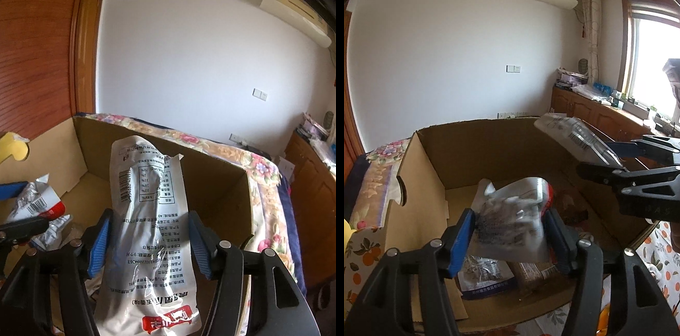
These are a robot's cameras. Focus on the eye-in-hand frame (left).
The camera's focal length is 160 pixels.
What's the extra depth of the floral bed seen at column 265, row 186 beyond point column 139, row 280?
0.75 m, approximately.
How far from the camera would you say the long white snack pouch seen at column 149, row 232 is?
I'd say 0.09 m.
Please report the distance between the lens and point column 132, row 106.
I'd say 1.87 m.
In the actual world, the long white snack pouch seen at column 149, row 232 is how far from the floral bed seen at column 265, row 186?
My estimate is 0.96 m.
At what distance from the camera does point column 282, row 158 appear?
It's roughly 1.48 m from the lens.
